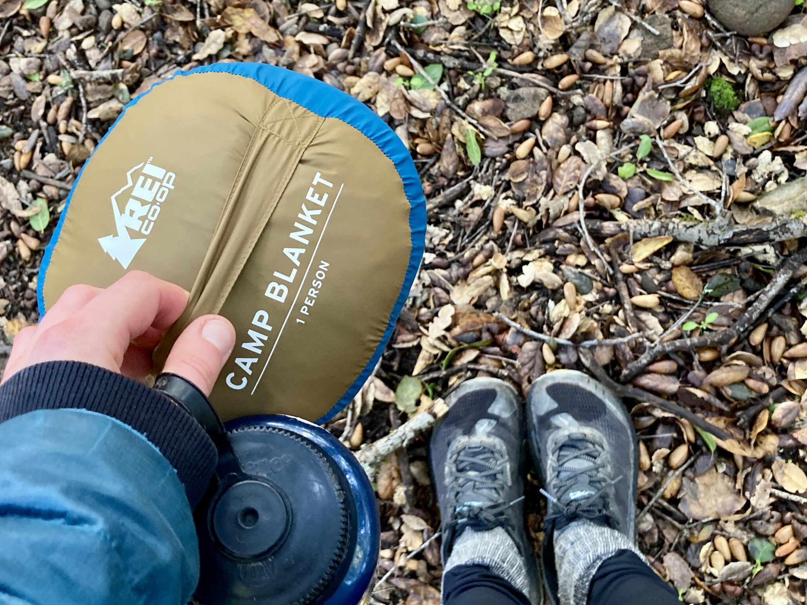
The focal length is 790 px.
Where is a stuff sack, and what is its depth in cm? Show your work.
Position in the image: (256, 227)
Edge pixels: (110, 130), (395, 321)
Size in the image = √((395 − 110)² + (321 − 130)²) = 343 px
Real size ≈ 25.0 cm
Distance = focal length × real size ÷ size in the image = 790 × 25.0 ÷ 343 = 57.6 cm
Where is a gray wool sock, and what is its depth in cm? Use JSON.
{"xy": [584, 565], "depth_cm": 60.8}
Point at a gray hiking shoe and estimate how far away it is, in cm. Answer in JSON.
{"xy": [581, 463], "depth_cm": 67.8}
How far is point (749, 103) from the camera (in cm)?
70.8
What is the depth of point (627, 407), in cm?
70.2
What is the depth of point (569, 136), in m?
0.73
